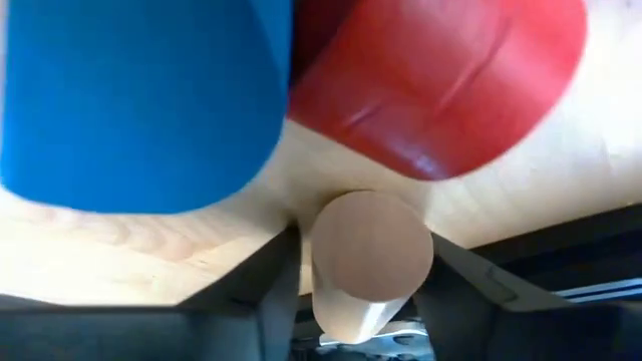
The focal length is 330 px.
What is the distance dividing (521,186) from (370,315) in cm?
5.0

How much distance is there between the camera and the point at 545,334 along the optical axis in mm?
47

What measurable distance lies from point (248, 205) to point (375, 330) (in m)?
0.057

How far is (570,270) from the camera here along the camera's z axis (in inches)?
4.24

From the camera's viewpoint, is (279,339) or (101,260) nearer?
(279,339)

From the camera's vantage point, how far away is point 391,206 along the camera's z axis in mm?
82

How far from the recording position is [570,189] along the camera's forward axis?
0.080 meters

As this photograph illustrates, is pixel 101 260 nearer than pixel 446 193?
No

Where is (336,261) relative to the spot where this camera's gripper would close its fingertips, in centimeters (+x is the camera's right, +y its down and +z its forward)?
(-0.7, 0.0, -3.1)

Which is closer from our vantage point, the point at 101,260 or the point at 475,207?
the point at 475,207

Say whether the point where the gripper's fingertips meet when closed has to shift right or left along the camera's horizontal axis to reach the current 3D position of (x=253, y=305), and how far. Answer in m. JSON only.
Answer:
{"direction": "left", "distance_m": 0.023}

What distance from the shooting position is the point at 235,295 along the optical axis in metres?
0.061

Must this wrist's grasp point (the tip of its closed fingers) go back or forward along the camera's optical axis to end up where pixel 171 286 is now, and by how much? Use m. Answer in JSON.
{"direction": "forward", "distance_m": 0.022}

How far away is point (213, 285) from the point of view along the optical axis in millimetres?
66

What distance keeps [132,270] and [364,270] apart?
90mm

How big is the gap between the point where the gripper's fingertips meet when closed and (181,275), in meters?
0.067

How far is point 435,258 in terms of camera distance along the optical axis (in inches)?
3.21

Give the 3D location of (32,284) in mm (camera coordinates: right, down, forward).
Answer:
(-116, 41, 129)

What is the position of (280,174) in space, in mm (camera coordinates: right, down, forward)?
(-10, -2, 77)

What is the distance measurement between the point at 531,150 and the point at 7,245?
150mm

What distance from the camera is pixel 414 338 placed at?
0.496ft

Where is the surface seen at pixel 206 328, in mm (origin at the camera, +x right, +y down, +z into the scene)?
(-14, 18, 40)

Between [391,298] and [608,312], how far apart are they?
43 mm

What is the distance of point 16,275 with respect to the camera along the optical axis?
12.1 cm

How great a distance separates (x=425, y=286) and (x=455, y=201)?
2.4 centimetres
